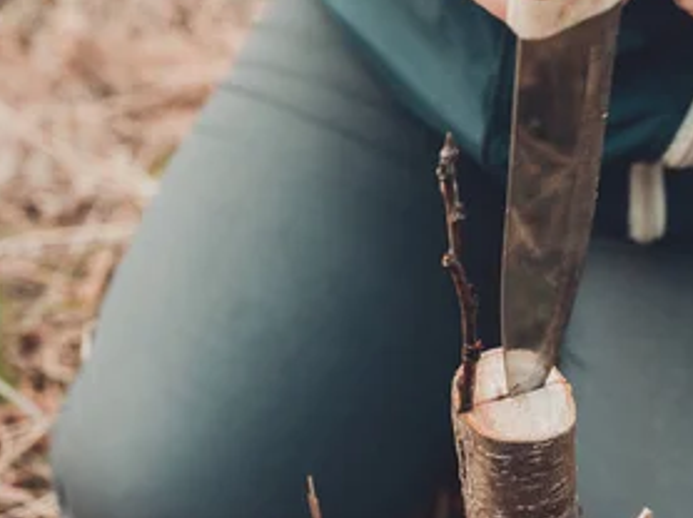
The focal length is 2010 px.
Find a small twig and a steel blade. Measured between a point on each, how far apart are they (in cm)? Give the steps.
Small twig: at (459, 270), depth ≈ 46.1 cm
Steel blade: at (552, 190), depth ≈ 46.1 cm
Offset across the image ≈ 2.8 cm
Depth offset = 46.1 − 46.1 = 0.0 cm
Total distance = √(offset across the image² + depth offset²) = √(2.8² + 0.0²) = 2.8 cm
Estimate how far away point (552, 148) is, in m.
0.453
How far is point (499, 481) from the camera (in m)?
0.491
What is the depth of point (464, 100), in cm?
66.7
